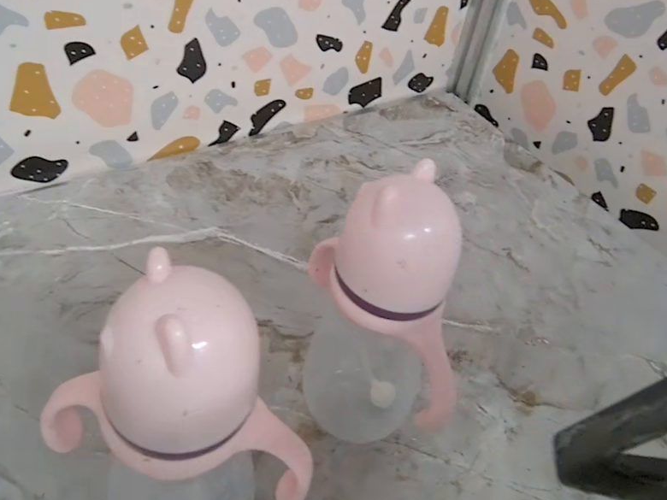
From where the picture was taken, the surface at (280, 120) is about 684mm away.
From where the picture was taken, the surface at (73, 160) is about 562mm away.
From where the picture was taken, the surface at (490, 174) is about 661mm away.
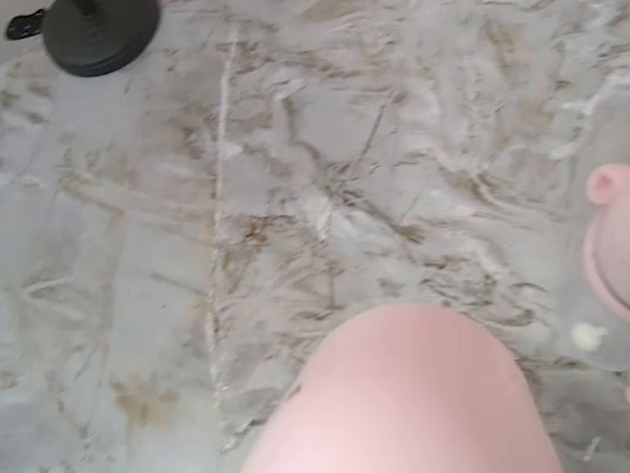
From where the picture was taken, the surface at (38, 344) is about 470mm away.
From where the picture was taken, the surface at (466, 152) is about 432mm away.
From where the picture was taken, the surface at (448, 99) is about 453mm away.
